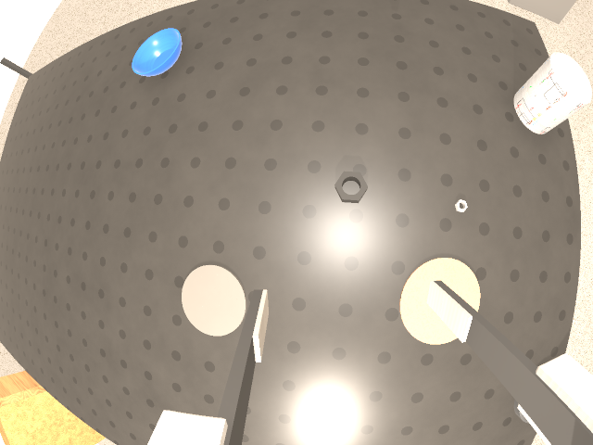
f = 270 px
what's the real distance the coaster at (417, 296) to the bowl at (157, 53)
A) 0.159 m
B) 0.560 m
C) 0.298 m
D) 0.085 m
B
what's the real distance pixel (59, 67) to the nut at (354, 178)
A) 0.862 m
B) 2.511 m
C) 1.471 m
A
what's the real distance the can at (552, 94) to pixel (471, 95)
A) 0.058 m
B) 0.028 m
C) 0.119 m
C
what's the real distance pixel (534, 150) to pixel (508, 292)
A) 0.111 m
B) 0.199 m
B
what's the real distance pixel (411, 16) to pixel (214, 193)
A) 0.409 m
B) 1.624 m
C) 0.815 m
D) 0.205 m
A
Who's farther from the camera here, the bowl at (157, 53) or the can at (552, 94)?
A) the bowl
B) the can
A
depth from camera for pixel (471, 95)
A) 0.294 m
B) 0.146 m
A
pixel (59, 67) further from lens than the nut at (354, 178)
A) No
B) Yes
B
